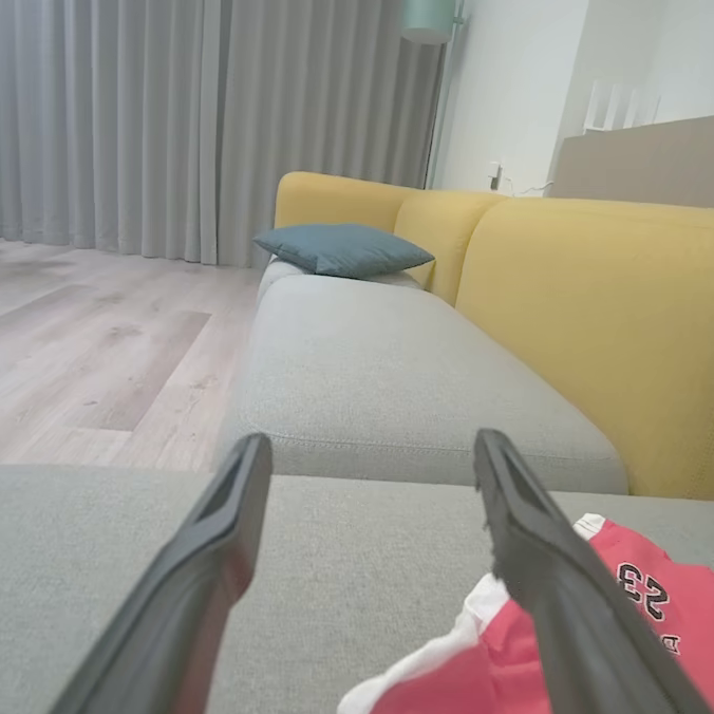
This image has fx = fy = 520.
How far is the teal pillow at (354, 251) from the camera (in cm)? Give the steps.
Real size ≈ 54.8 cm
Endpoints: (269, 251), (426, 251)
Apparent size = 426 - 269 = 157 px
Distance = focal length × real size / apparent size = 520 × 54.8 / 157 = 181.5 cm
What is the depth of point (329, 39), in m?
3.205
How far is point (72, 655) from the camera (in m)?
0.263
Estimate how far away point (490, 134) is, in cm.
236.6
